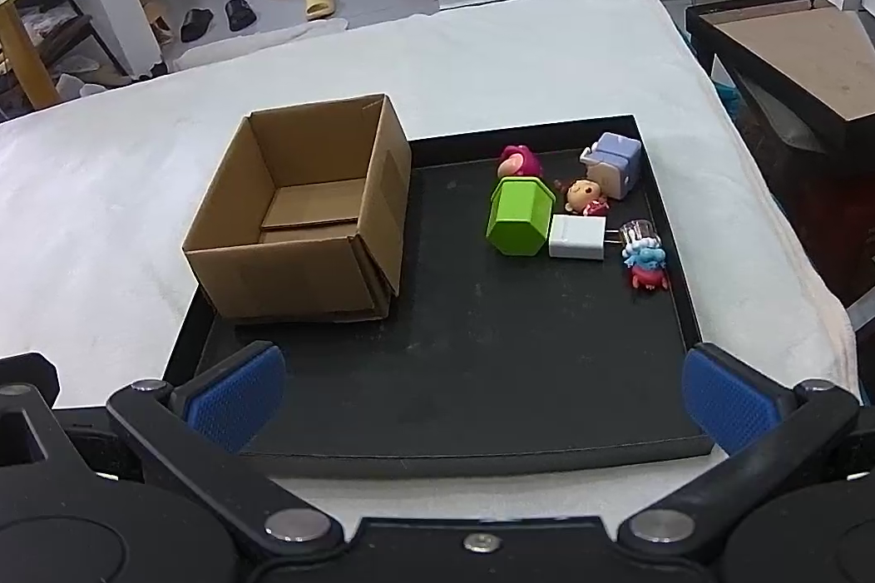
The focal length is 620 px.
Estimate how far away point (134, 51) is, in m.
1.813
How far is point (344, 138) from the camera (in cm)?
57.7
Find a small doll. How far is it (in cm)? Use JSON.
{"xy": [585, 195], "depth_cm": 51.7}
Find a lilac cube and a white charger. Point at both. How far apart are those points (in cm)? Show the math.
Lilac cube: pixel (615, 161), depth ≈ 52.2 cm
White charger: pixel (577, 236), depth ≈ 49.1 cm
Gap across the image ≈ 7.2 cm
Depth gap = 52.2 − 49.1 = 3.1 cm
Total distance = √(gap across the image² + depth gap²) = √(7.2² + 3.1²) = 7.8 cm
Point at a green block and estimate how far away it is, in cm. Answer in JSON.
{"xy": [519, 215], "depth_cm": 48.3}
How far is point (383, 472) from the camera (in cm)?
36.7
